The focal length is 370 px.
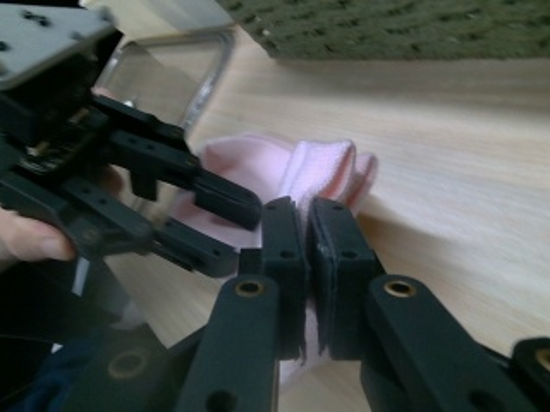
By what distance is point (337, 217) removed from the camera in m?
0.09

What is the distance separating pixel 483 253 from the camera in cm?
13.0

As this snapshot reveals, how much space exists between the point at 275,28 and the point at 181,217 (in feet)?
0.42

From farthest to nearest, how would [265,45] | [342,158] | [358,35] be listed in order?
[265,45] → [358,35] → [342,158]

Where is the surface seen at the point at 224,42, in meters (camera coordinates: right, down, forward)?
(-0.044, -0.141, 0.318)

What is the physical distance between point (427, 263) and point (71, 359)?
1.161ft

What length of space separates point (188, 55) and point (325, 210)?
32.1cm

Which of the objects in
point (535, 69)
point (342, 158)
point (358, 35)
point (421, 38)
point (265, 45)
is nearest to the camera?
point (342, 158)

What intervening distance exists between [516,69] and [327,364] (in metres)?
0.14

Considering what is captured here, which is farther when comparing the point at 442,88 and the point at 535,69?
the point at 442,88

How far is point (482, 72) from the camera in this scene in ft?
0.51

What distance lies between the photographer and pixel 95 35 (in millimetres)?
170

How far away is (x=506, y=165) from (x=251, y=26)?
0.17 meters

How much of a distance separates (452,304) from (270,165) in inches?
4.72

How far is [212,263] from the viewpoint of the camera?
17.4cm

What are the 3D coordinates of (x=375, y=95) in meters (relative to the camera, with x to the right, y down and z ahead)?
(0.051, -0.056, 0.189)

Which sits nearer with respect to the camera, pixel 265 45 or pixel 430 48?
pixel 430 48

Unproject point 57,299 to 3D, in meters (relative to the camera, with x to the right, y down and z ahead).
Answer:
(-0.292, 0.126, 0.493)

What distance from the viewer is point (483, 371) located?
0.05 meters

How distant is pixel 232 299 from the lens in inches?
2.58

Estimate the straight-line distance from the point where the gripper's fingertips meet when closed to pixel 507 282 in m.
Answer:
0.07

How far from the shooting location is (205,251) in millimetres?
171

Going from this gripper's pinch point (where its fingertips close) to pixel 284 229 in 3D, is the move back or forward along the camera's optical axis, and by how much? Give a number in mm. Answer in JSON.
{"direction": "back", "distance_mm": 24}

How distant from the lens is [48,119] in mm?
173

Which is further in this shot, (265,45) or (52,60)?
(265,45)

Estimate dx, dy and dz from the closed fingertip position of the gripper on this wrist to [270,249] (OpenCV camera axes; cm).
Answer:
(-0.8, 0.3, -3.3)

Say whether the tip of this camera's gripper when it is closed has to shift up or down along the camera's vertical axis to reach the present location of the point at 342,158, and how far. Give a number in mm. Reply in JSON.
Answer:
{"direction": "up", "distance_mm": 21}
